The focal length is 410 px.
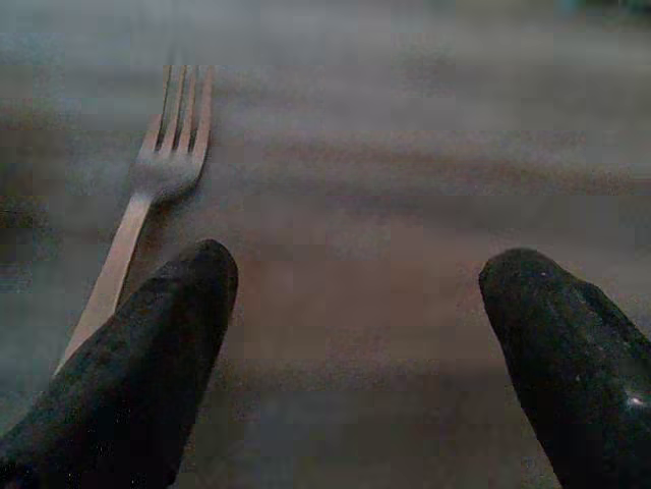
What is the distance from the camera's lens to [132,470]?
5.9 cm

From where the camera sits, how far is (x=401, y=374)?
97 mm

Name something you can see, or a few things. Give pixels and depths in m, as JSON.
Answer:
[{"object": "slim silver fork", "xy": [153, 194], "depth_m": 0.124}]

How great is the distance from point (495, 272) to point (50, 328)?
0.10 metres

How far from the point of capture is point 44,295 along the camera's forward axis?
0.10m

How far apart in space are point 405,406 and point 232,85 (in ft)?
0.42

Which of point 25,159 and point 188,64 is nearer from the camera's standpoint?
point 25,159

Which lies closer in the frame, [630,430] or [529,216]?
[630,430]

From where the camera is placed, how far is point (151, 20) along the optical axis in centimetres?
18.4

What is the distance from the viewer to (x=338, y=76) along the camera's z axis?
166 millimetres

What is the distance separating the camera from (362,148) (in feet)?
0.47

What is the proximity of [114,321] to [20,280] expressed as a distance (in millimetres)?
57

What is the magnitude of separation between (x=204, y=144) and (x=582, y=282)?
11.5 centimetres

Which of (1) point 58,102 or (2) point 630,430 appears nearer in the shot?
(2) point 630,430

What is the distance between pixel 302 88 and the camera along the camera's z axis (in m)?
0.16

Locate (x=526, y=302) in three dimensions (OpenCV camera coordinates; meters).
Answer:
(0.039, 0.012, 0.080)

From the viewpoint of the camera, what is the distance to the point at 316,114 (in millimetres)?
153

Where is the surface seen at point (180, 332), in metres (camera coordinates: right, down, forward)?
(-0.024, 0.016, 0.068)
